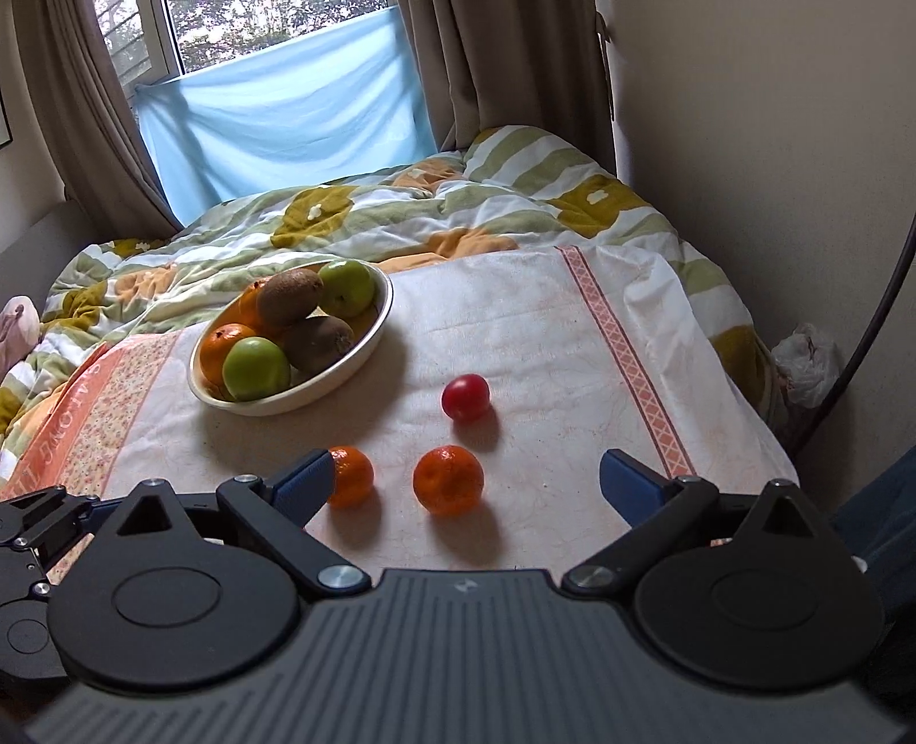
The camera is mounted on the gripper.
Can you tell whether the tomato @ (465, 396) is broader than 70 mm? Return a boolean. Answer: false
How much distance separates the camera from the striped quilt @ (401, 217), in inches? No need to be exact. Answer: About 35 in.
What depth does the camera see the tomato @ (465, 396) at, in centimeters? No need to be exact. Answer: I'd estimate 27 cm.
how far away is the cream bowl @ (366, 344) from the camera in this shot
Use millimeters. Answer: 307 mm.
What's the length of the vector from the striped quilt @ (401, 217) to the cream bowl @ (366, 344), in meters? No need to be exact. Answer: approx 0.66 m
